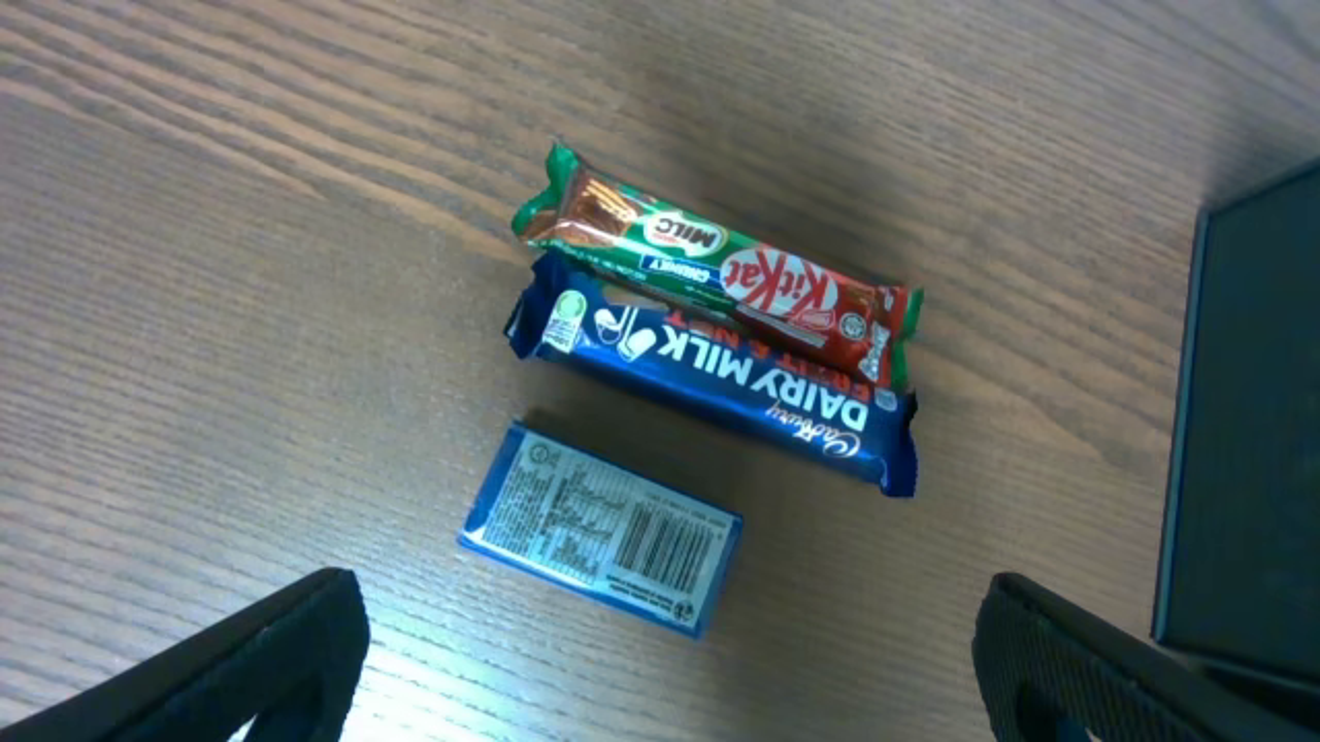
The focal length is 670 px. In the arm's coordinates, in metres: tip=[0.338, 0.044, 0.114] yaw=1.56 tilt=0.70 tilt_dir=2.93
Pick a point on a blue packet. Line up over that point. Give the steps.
Blue packet: at (570, 518)
Going straight down, the gripper lands at: (599, 568)
Gap right in the picture ≈ -0.009 m
Gap up in the picture ≈ 0.014 m
Picture right, in the arm's axes = (cos(yaw), sin(yaw)) = (cos(1.56), sin(1.56)) = (0.011, 1.000)
Picture up, in the arm's axes = (-sin(yaw), cos(yaw)) = (-1.000, 0.011)
Move = gap right * picture right + gap up * picture up = -0.009 * (0.011, 1.000) + 0.014 * (-1.000, 0.011) = (-0.014, -0.009) m
Target = tip + move = (0.338, 0.044) + (-0.014, -0.009) = (0.324, 0.035) m
Distance to move = sqrt((-0.014)^2 + (-0.009)^2) = 0.017 m
Lined up already (within 0.02 m)? 0.017 < 0.02, so yes
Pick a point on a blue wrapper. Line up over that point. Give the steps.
Blue wrapper: at (663, 353)
Going straight down, the gripper lands at: (599, 568)
Gap right in the picture ≈ 0.017 m
Gap up in the picture ≈ 0.066 m
Picture right, in the arm's axes = (cos(yaw), sin(yaw)) = (cos(1.56), sin(1.56)) = (0.011, 1.000)
Picture up, in the arm's axes = (-sin(yaw), cos(yaw)) = (-1.000, 0.011)
Move = gap right * picture right + gap up * picture up = 0.017 * (0.011, 1.000) + 0.066 * (-1.000, 0.011) = (-0.066, 0.018) m
Target = tip + move = (0.338, 0.044) + (-0.066, 0.018) = (0.272, 0.062) m
Distance to move = sqrt((-0.066)^2 + 0.018^2) = 0.068 m
Lined up already (within 0.02 m)? 0.068 >= 0.02, so no
